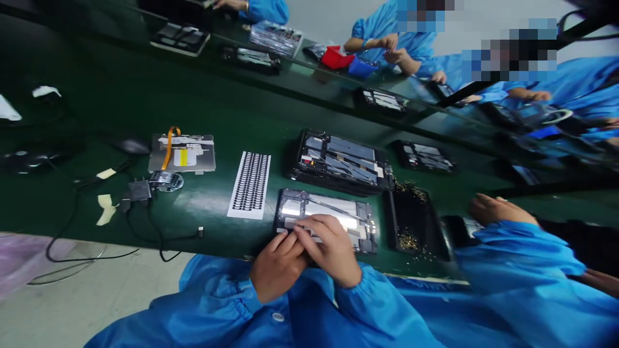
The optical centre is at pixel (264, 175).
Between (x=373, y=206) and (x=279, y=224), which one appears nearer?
(x=279, y=224)

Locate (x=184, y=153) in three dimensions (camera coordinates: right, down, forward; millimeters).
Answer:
(-186, -67, 356)

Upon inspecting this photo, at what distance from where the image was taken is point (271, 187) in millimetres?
370

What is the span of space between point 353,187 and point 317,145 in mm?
160

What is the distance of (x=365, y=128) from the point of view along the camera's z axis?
648 mm

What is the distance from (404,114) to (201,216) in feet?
3.396

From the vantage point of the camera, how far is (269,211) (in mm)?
343

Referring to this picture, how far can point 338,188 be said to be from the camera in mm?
389

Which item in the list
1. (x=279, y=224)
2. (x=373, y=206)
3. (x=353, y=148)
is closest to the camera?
(x=279, y=224)

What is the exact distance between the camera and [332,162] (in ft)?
1.138

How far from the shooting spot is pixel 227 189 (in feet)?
1.128

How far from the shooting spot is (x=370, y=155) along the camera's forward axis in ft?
1.282

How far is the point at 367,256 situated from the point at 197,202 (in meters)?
0.407

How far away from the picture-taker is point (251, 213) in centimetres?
32.8

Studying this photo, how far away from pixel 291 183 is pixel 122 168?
14.25 inches

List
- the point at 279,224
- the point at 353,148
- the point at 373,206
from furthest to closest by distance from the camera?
the point at 373,206
the point at 353,148
the point at 279,224

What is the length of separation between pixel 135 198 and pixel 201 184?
0.117m

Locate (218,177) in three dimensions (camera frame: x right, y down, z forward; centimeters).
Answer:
(-10.4, 0.8, 35.4)

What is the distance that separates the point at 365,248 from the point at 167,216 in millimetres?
436

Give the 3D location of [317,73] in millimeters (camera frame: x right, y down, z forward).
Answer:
(277, -701, 787)

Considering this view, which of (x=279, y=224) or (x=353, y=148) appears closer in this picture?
(x=279, y=224)

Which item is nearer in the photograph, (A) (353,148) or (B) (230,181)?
(B) (230,181)

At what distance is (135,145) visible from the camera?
32.4cm
